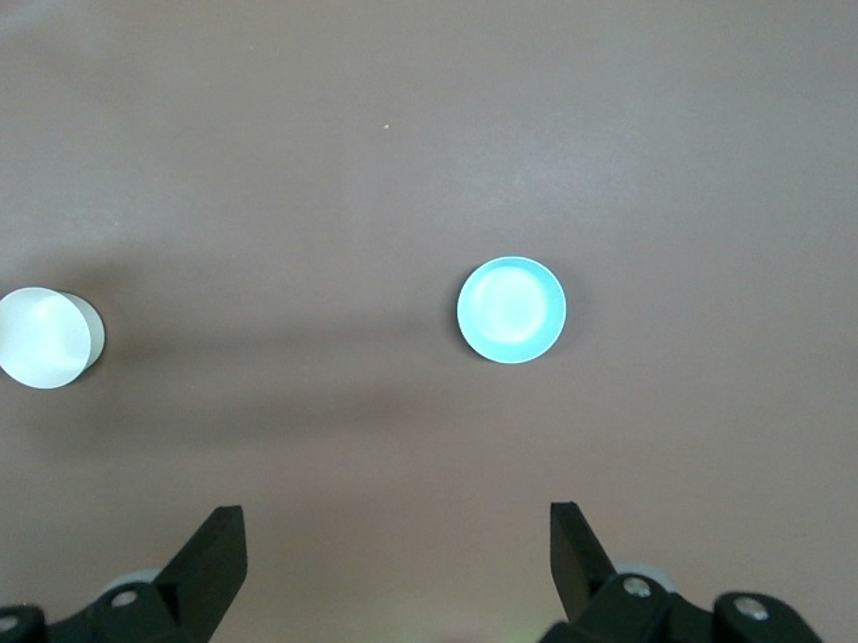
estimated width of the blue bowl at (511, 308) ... 12.3 cm
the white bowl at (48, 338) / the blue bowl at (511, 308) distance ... 54.1 cm
